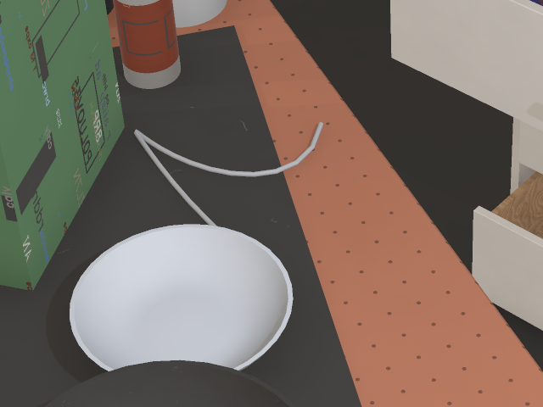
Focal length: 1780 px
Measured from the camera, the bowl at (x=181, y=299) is 115.6cm away.
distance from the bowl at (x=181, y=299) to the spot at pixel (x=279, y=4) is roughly 179.5cm
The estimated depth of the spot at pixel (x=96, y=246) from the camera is 120.3cm.
